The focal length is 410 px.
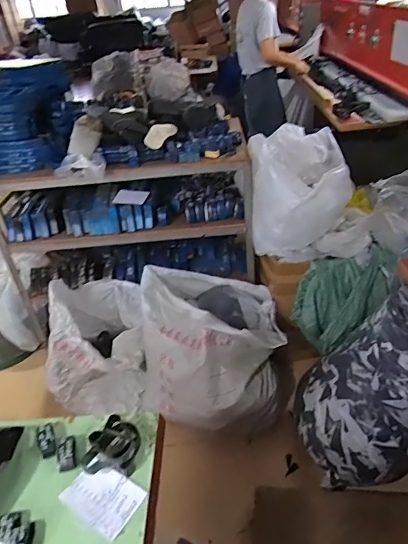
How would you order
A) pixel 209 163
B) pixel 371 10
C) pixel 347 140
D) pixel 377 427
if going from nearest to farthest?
pixel 377 427 < pixel 209 163 < pixel 371 10 < pixel 347 140

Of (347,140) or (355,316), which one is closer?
(355,316)

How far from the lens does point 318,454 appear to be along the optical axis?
1.481 m

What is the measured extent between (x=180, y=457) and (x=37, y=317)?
0.946 meters

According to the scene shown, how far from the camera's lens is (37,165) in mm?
1603

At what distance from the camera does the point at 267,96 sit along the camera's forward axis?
2.312 meters

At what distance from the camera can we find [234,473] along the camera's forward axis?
1574mm

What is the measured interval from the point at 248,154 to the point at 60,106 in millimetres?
758

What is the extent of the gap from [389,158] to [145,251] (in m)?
1.192

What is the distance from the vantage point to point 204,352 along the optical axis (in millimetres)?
1571

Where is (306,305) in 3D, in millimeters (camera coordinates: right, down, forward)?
(420, 135, 1664)

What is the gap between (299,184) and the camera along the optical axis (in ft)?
4.572

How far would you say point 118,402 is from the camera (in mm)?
1821

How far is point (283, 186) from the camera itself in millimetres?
1407

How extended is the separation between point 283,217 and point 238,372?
656 mm

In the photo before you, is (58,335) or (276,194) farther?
(58,335)

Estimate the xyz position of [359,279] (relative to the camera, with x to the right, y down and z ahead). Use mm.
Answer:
(622, 31, 1611)

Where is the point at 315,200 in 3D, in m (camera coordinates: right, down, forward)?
(0.411, -0.263, 1.476)

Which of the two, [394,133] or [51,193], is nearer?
[394,133]

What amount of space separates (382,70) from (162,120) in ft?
3.278

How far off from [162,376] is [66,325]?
0.421 meters

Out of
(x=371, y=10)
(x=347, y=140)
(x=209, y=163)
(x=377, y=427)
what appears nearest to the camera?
(x=377, y=427)

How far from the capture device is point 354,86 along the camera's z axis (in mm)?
1877
